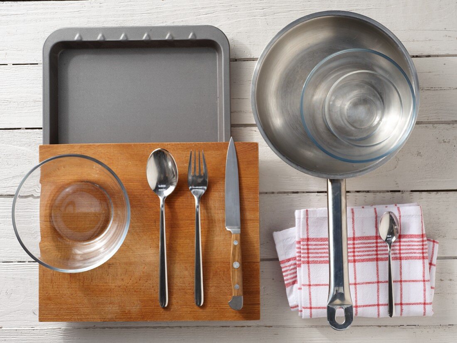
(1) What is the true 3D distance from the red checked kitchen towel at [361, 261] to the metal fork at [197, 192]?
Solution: approx. 0.230 metres
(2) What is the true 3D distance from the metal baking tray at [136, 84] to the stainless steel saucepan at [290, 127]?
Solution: approx. 0.218 metres
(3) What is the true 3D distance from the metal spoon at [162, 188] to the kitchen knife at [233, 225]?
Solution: approx. 0.101 metres
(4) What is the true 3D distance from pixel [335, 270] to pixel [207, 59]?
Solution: approx. 0.323 metres
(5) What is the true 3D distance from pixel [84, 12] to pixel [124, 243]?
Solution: approx. 0.321 metres
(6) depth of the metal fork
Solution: approx. 0.657 metres
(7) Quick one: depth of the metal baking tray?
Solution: approx. 0.702 metres
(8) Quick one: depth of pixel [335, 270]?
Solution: approx. 0.623 metres
